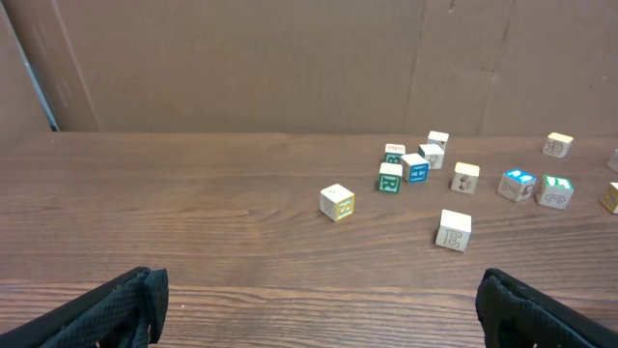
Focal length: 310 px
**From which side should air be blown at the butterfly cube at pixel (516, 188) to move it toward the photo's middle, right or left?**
Right.

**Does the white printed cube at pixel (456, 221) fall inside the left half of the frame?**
No.

